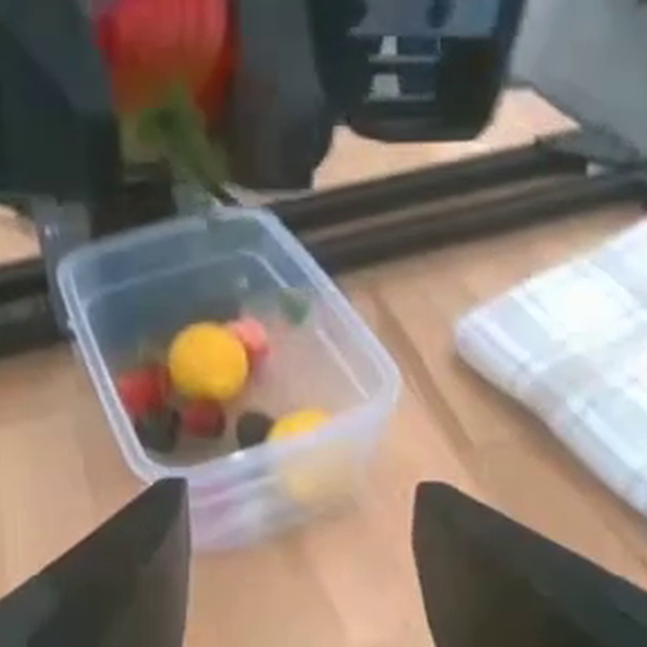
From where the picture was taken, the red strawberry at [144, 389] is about 15.7 in away.
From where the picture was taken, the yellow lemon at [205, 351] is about 15.6 in away.
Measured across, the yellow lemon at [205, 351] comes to 1.7 in.
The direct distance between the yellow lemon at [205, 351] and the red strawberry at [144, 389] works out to 1.5 in.
